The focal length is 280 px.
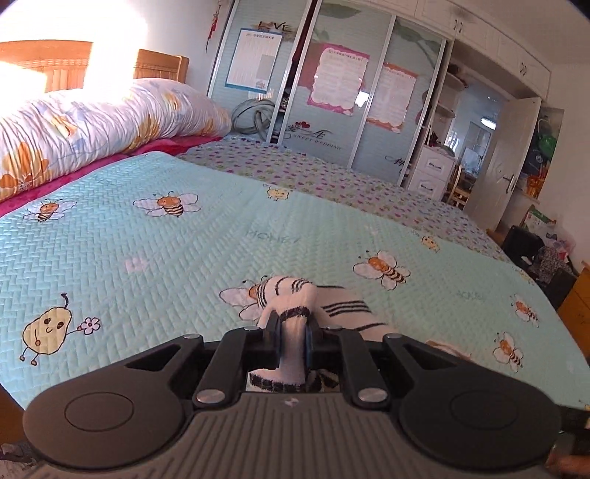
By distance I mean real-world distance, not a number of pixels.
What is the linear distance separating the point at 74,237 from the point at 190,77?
6.363 feet

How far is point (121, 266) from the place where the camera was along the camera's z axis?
0.41 meters

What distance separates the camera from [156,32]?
1127 millimetres

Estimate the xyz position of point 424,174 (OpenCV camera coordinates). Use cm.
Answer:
(123.1, -70.0, 225.7)

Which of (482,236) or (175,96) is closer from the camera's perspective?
(175,96)

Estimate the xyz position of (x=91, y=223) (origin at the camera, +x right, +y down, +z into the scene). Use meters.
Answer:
(-0.434, -0.058, 0.479)

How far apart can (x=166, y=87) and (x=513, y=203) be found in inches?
119.31

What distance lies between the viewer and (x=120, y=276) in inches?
15.31

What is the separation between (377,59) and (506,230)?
199.8 centimetres

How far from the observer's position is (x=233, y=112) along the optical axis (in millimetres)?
2264

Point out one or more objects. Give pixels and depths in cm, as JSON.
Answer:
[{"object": "bee quilt", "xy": [184, 258], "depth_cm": 48.3}]

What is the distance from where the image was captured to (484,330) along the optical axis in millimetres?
498

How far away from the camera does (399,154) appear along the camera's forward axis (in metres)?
2.26

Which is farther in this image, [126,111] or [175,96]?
[175,96]

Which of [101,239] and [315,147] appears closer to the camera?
[101,239]

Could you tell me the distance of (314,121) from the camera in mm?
2219

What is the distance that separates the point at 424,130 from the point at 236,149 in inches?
69.13

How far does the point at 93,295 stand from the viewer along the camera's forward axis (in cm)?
33.3
